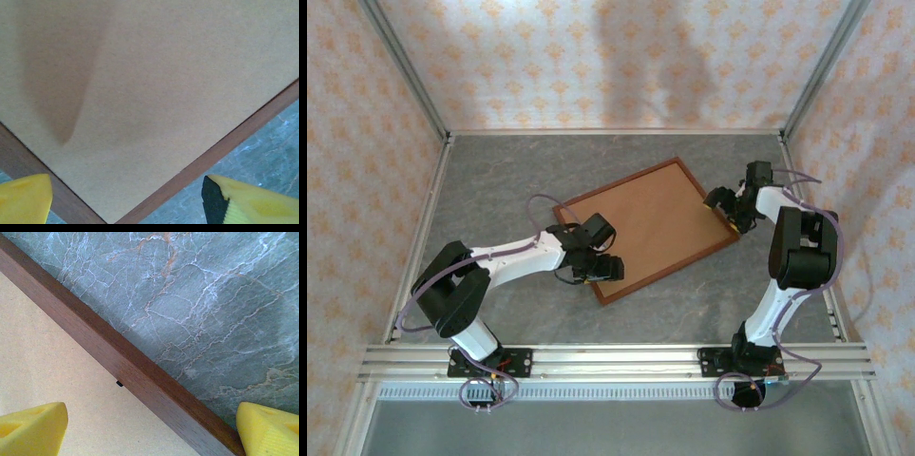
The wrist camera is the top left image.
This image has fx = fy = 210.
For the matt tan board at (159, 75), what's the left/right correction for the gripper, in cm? right: 1.8
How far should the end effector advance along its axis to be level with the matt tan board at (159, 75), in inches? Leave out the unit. 1.8
